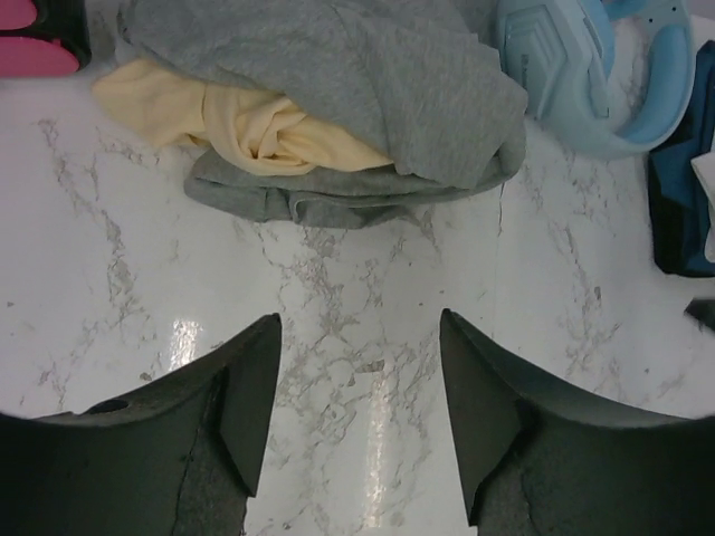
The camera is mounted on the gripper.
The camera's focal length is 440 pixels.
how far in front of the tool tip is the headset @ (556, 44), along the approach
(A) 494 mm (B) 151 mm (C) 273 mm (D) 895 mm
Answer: C
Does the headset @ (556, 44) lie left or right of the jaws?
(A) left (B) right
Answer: B
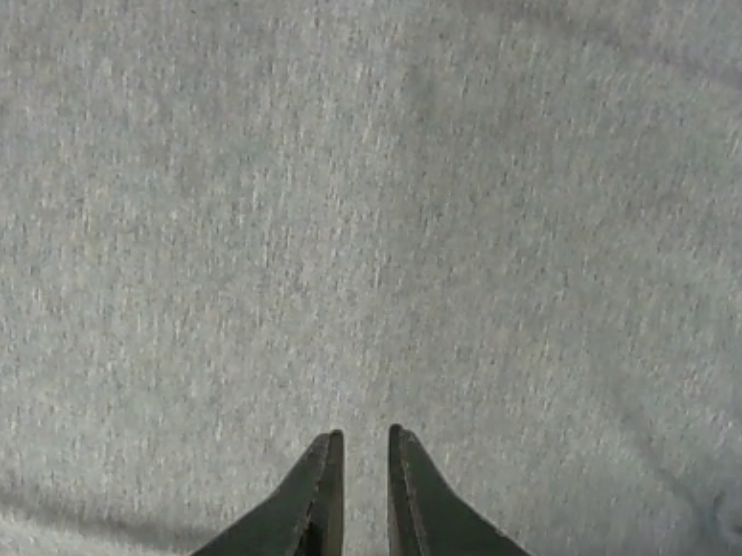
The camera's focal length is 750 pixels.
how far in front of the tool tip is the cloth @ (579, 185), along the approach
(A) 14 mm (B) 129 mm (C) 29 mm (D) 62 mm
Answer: B
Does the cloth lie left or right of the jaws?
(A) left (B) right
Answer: B
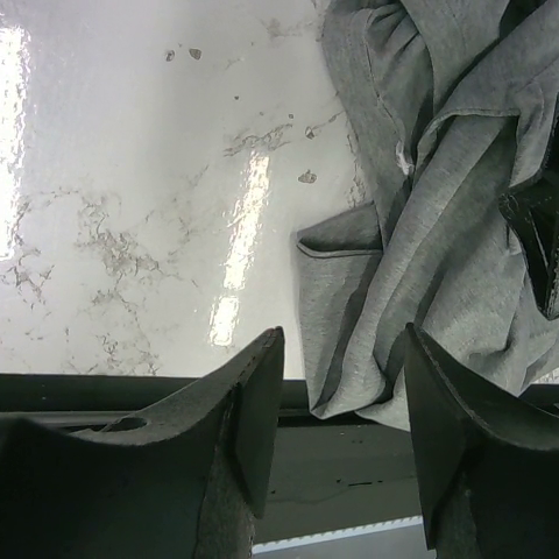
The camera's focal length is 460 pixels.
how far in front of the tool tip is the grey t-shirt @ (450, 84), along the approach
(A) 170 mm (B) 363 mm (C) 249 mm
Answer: A
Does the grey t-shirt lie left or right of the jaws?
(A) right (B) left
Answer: A
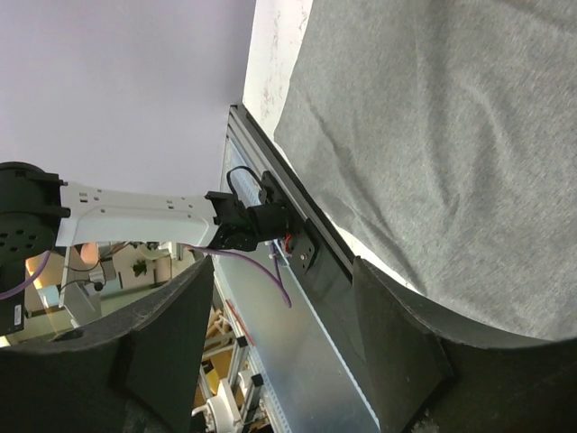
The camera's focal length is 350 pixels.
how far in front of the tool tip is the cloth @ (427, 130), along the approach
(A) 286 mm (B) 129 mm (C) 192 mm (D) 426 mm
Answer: C
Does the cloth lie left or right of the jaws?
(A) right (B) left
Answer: A
